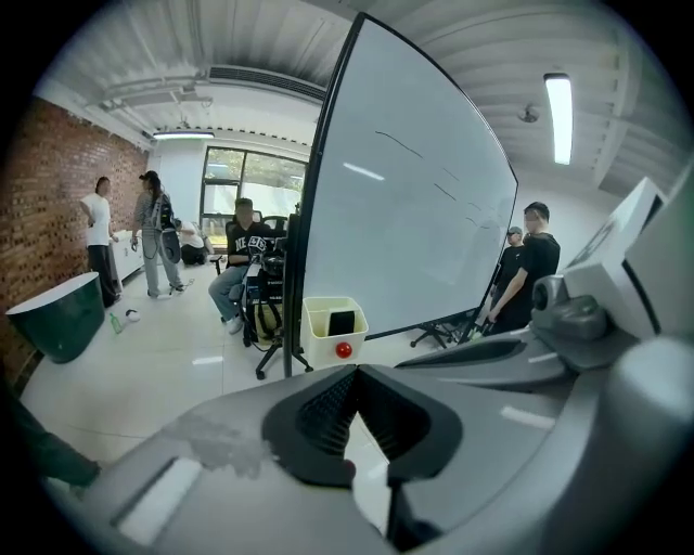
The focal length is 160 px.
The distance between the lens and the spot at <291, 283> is 32.6 cm.
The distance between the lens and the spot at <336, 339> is 30.2 cm.
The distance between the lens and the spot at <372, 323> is 50.4 cm.
